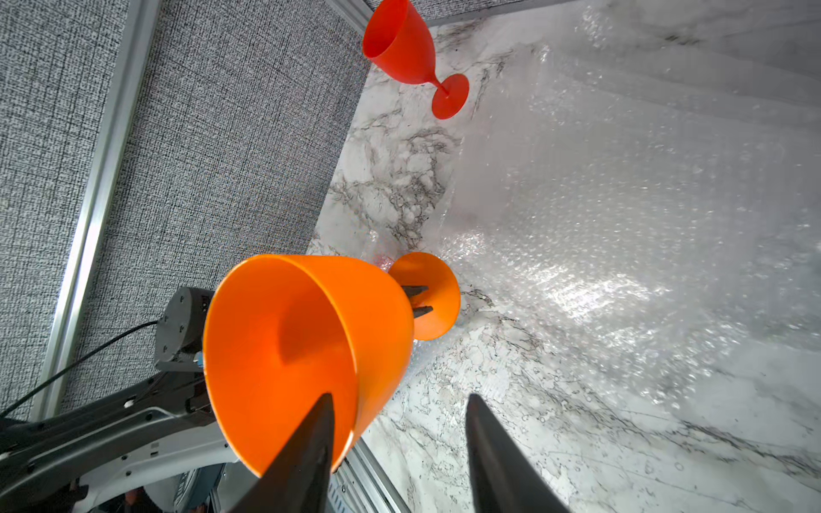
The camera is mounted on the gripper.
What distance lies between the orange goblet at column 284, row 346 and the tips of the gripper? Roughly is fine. Around 4 in to the orange goblet at column 284, row 346.
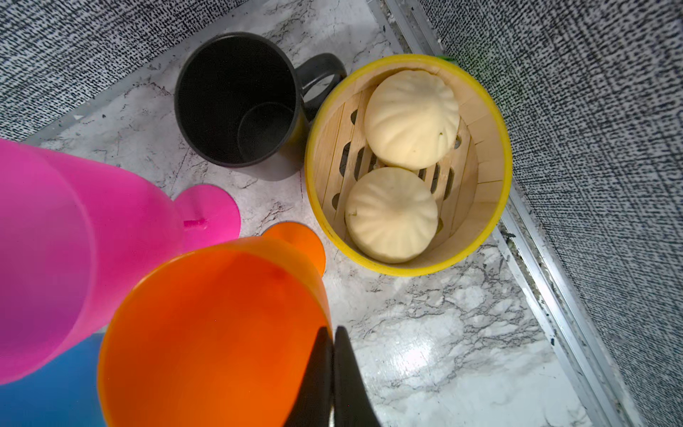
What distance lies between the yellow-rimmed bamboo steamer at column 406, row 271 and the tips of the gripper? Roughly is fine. Around 4 in to the yellow-rimmed bamboo steamer at column 406, row 271.
